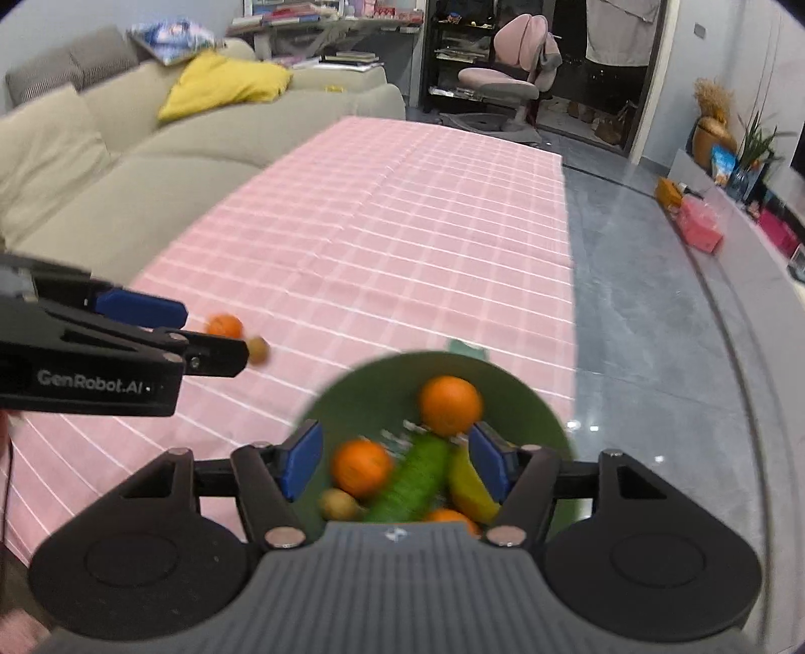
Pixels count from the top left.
The green bowl at <373, 398> to the small round yellow-brown fruit at <336, 505>, how far?
approximately 8.9cm
Of the two, the orange at <451, 403> and the small round yellow-brown fruit at <336, 505>, which one is farther back?
the orange
Is it the cucumber at <417, 480> or the green bowl at <373, 398> that's farther from the camera?
the green bowl
Looking at the orange at <451, 403>, how wide is it?
approximately 4.7cm
